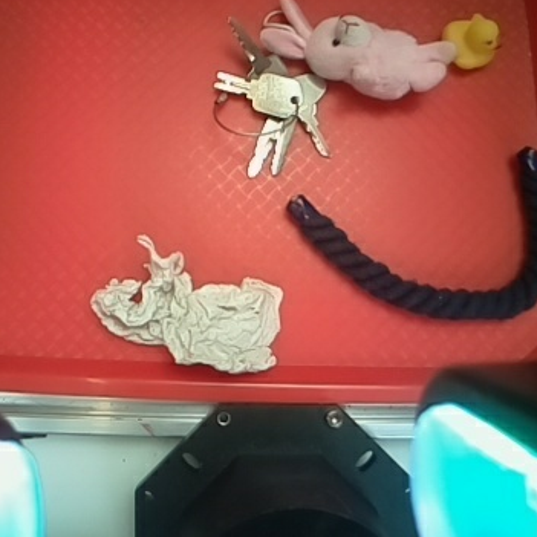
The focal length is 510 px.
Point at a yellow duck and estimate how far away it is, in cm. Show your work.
Position in the image: (475, 35)
Edges: (466, 20), (481, 67)
Span in the image = √((481 − 466)² + (67 − 20)²) = 49 px
True span ≈ 3.0 cm
Distance = focal length × true span ÷ span in the image = 510 × 3.0 ÷ 49 = 31.2 cm
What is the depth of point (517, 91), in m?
0.325
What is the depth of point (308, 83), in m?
0.323
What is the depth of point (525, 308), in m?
0.298
